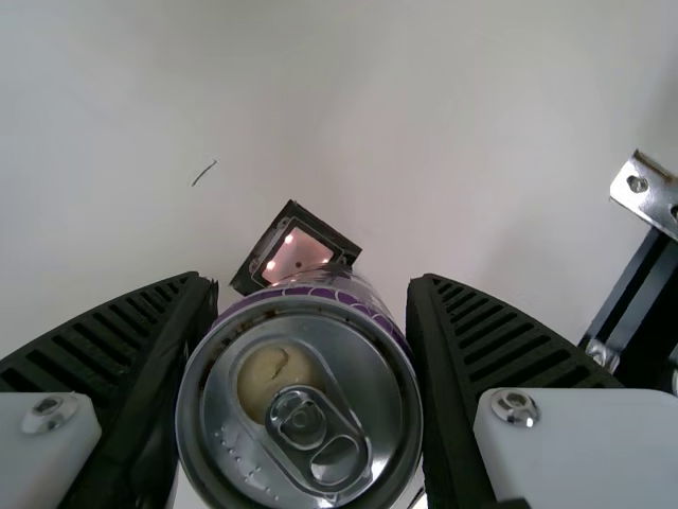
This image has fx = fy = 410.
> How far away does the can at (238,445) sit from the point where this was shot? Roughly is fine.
0.09 meters
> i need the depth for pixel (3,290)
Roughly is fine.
0.26 meters
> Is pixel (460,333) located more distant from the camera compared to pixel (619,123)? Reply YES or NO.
NO
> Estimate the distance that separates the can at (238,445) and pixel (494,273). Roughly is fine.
0.23 meters
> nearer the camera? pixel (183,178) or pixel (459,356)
pixel (459,356)
